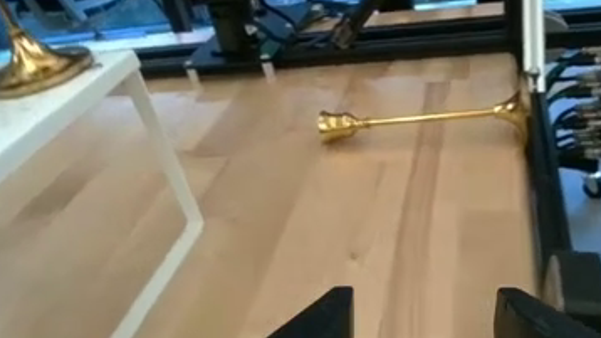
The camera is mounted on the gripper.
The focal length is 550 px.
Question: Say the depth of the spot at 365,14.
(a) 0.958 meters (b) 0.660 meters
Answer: (b)

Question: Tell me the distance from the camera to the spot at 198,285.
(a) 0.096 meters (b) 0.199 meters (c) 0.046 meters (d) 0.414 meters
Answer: (d)

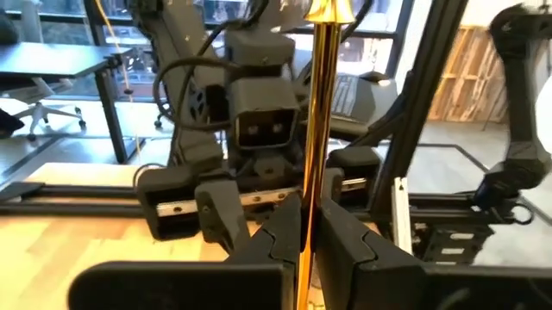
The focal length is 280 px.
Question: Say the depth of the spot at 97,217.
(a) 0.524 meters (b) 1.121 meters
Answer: (a)

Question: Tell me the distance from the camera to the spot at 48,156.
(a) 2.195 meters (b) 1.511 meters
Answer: (a)

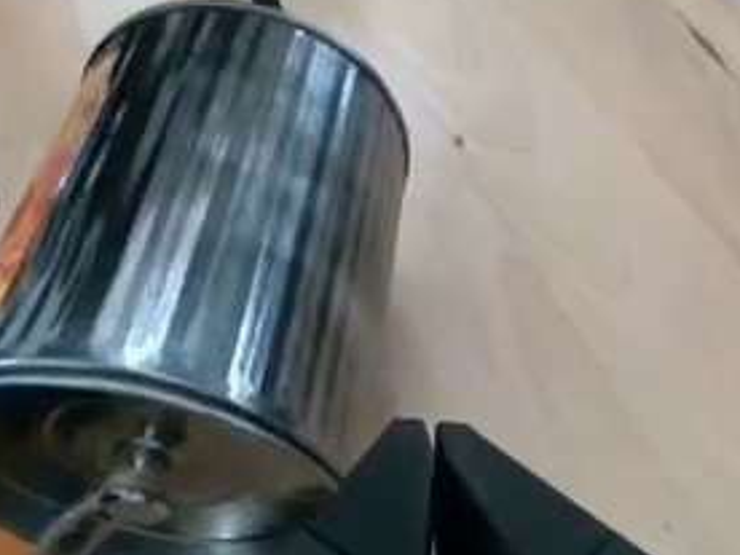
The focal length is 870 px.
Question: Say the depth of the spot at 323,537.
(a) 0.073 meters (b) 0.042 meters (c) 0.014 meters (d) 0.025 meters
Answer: (a)

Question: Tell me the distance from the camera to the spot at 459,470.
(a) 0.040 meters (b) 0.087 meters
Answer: (b)

